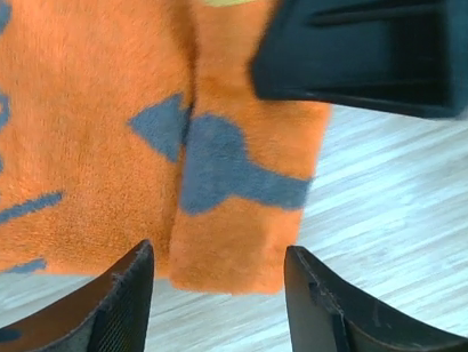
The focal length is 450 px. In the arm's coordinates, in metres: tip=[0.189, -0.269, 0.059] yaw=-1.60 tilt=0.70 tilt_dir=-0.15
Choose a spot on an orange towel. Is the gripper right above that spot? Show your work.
Orange towel: pixel (65, 113)
Where the gripper would land: (216, 235)
Gap right in the picture ≈ -0.057 m
Gap up in the picture ≈ 0.046 m
Picture right, in the arm's axes = (cos(yaw), sin(yaw)) = (cos(-1.60), sin(-1.60)) = (-0.029, -1.000)
Picture up, in the arm's axes = (-sin(yaw), cos(yaw)) = (1.000, -0.029)
Move = gap right × picture right + gap up × picture up = -0.057 × (-0.029, -1.000) + 0.046 × (1.000, -0.029) = (0.048, 0.056) m
Target = tip + move = (0.189, -0.269) + (0.048, 0.056) = (0.237, -0.213) m
Distance to move = √(0.048² + 0.056²) = 0.074 m
Lined up (within 0.02 m)? 0.074 ≥ 0.02, so no
